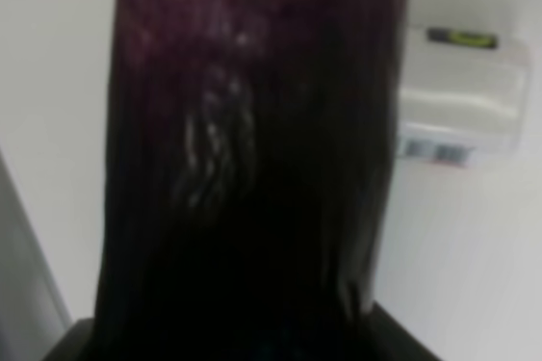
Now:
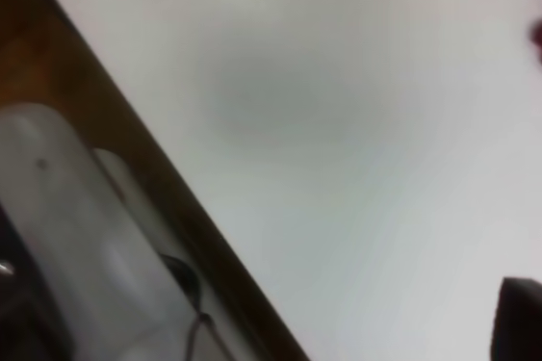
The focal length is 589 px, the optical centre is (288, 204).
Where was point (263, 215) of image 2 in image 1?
out of view
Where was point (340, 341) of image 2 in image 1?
out of view
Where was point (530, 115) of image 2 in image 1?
out of view
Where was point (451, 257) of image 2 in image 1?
out of view
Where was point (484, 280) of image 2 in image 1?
out of view
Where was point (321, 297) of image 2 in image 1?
out of view
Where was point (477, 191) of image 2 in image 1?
out of view
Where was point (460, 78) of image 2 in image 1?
out of view
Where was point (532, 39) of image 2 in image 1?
out of view
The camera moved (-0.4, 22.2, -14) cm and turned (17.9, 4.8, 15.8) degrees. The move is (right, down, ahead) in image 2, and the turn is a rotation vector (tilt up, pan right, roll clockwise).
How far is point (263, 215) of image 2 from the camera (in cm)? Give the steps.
Match in image 1: out of view, so can't triangulate
Depth by eye ≈ 40.2 cm
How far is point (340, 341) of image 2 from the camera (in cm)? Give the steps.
Match in image 1: out of view, so can't triangulate
Depth by eye ≈ 38.2 cm
